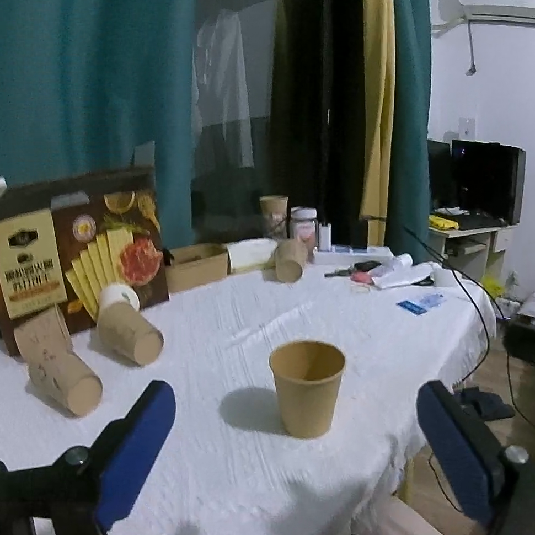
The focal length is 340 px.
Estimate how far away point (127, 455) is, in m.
0.083
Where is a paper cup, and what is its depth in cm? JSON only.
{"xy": [309, 369], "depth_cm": 33.5}
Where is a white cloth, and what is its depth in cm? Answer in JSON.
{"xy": [241, 508], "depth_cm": 23.2}
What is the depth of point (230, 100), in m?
1.429
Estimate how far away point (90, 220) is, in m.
0.464
